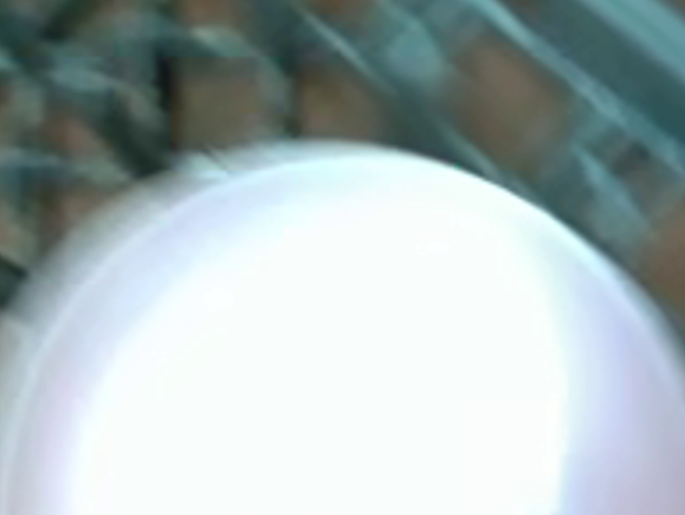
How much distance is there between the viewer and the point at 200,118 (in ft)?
1.090

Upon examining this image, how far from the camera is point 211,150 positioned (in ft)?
1.085

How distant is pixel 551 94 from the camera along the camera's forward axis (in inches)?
12.82

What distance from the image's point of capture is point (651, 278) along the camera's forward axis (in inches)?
12.78
